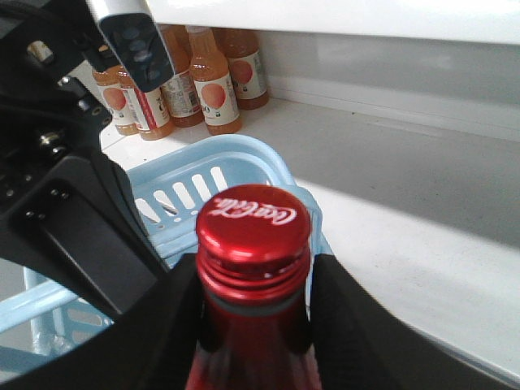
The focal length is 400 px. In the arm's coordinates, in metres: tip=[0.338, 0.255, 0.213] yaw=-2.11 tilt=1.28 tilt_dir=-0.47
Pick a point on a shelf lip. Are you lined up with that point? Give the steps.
Shelf lip: at (484, 22)
Spot straight below the gripper: (261, 284)
Offset right in the picture ≈ 0.108 m
Offset up in the picture ≈ 0.114 m
Picture right, in the arm's axes = (cos(yaw), sin(yaw)) = (cos(-2.11), sin(-2.11)) = (-0.513, -0.858)
Picture up, in the arm's axes = (-sin(yaw), cos(yaw)) = (0.858, -0.513)
Move = offset right × picture right + offset up × picture up = 0.108 × (-0.513, -0.858) + 0.114 × (0.858, -0.513) = (0.042, -0.151) m
New position = tip + move = (0.338, 0.255) + (0.042, -0.151) = (0.380, 0.104) m
Length of the move = √(0.042² + (-0.151)²) = 0.157 m
Lined up (within 0.02 m)? 0.157 ≥ 0.02, so no
